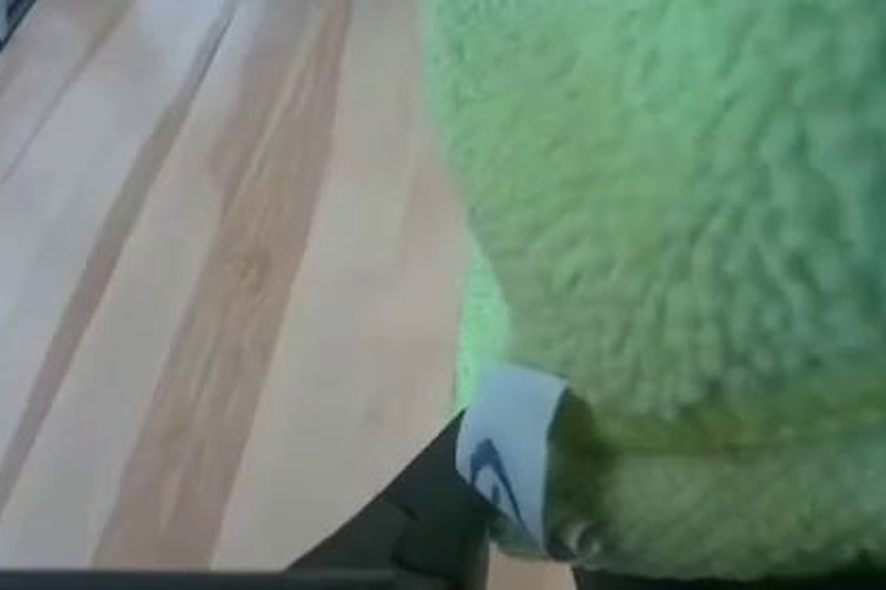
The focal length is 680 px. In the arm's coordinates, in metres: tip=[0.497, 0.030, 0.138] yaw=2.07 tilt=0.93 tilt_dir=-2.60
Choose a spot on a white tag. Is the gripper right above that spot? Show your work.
White tag: at (486, 444)
Going straight down, the gripper lands at: (525, 429)
Offset right in the picture ≈ -0.006 m
Offset up in the picture ≈ -0.016 m
Picture right, in the arm's axes = (cos(yaw), sin(yaw)) = (cos(2.07), sin(2.07)) = (-0.479, 0.878)
Picture up, in the arm's axes = (-sin(yaw), cos(yaw)) = (-0.878, -0.479)
Move = offset right · picture right + offset up · picture up = -0.006 · (-0.479, 0.878) + (-0.016) · (-0.878, -0.479) = (0.017, 0.002) m
Target = tip + move = (0.497, 0.030) + (0.017, 0.002) = (0.514, 0.032) m
Length of the move = √(0.017² + 0.002²) = 0.017 m
Lined up (within 0.02 m)? 0.017 < 0.02, so yes
